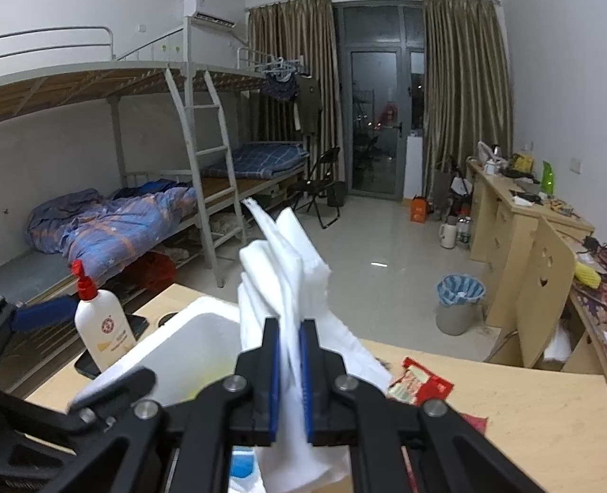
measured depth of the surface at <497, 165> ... 2001 millimetres
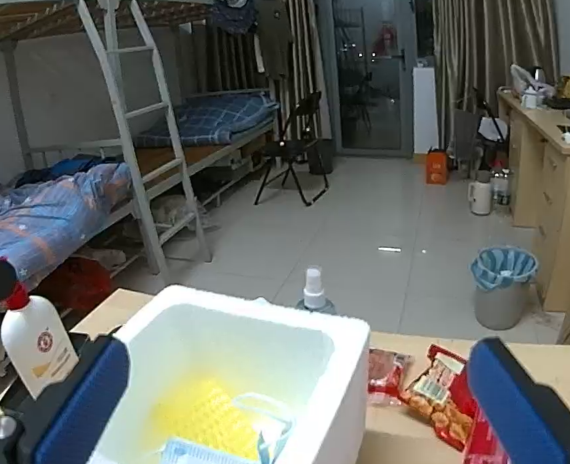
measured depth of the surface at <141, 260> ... 2337 millimetres
